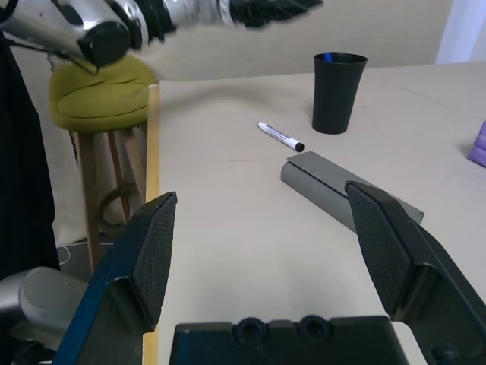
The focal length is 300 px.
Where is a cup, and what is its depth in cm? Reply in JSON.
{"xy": [338, 71], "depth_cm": 44.5}
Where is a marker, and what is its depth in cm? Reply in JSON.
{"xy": [269, 129], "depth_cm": 50.6}
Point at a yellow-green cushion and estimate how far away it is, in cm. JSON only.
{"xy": [108, 100], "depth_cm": 84.2}
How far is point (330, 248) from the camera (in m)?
0.293
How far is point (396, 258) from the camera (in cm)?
8.6
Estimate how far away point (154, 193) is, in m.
0.372
